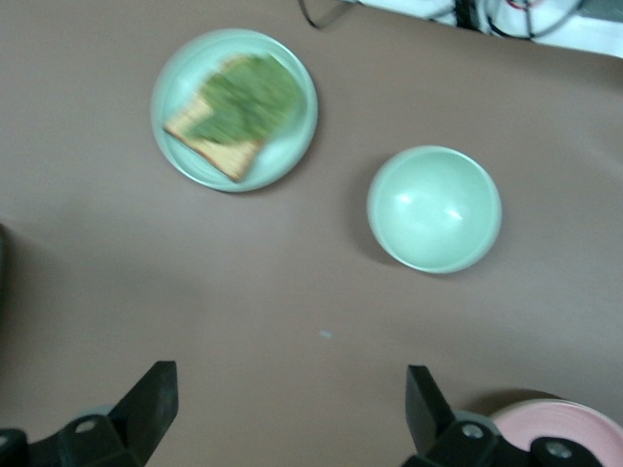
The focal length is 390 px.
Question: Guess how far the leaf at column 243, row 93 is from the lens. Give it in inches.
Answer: 18.5 inches.

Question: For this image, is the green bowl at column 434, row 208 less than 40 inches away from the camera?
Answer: Yep.

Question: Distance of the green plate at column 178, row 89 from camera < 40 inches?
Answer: Yep.

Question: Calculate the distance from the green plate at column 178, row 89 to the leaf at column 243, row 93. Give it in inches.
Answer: 3.6 inches.

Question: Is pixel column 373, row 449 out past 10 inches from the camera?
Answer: Yep.

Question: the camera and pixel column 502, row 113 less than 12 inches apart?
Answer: Nope.

